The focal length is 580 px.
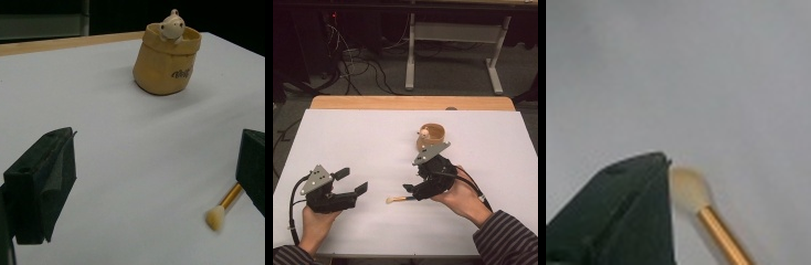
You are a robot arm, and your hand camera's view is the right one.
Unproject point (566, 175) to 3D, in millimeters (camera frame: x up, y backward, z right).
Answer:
(-16, -225, -39)

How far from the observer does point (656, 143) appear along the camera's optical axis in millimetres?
227

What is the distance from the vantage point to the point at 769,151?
0.720 ft

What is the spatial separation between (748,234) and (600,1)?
120mm

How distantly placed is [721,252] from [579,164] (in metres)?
0.064

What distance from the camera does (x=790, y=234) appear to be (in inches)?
8.00

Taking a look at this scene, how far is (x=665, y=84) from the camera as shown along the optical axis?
0.239 metres

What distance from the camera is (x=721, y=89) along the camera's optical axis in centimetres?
23.5

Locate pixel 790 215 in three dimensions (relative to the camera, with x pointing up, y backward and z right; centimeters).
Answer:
(-3.0, -20.7, 4.1)

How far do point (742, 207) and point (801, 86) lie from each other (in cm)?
5.6

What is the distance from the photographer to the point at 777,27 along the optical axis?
0.245m

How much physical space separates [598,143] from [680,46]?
0.172 feet

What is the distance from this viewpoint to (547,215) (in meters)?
0.219

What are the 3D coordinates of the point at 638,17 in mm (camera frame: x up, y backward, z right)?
(48, -255, -15)

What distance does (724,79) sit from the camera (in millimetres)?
237

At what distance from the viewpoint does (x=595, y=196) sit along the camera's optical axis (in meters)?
0.089

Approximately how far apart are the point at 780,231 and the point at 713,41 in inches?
3.40

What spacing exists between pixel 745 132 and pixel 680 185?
0.034 metres
